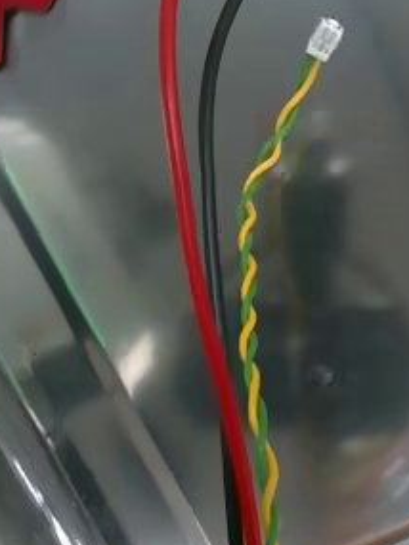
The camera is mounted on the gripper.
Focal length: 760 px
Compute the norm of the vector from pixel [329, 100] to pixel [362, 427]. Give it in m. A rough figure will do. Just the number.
0.08
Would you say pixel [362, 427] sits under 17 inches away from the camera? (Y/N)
Y
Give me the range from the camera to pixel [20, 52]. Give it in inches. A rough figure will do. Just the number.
8
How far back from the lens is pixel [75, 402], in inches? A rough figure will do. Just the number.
8
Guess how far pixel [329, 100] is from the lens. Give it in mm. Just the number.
190
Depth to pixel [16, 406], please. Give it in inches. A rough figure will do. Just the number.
8
